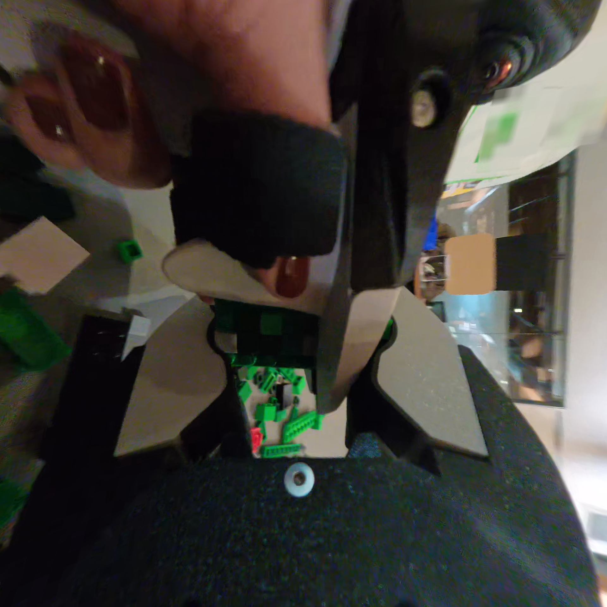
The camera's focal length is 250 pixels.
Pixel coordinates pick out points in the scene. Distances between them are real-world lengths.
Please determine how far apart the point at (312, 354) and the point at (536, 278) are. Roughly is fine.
Around 163 cm.

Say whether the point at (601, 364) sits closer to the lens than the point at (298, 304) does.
No.

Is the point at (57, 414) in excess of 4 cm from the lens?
Yes.

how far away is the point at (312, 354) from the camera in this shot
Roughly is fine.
Around 9 cm.

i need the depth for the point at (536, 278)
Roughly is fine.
Around 125 cm.

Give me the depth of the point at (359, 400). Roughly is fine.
Around 8 cm.

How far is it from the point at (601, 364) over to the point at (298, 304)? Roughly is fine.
Around 452 cm.

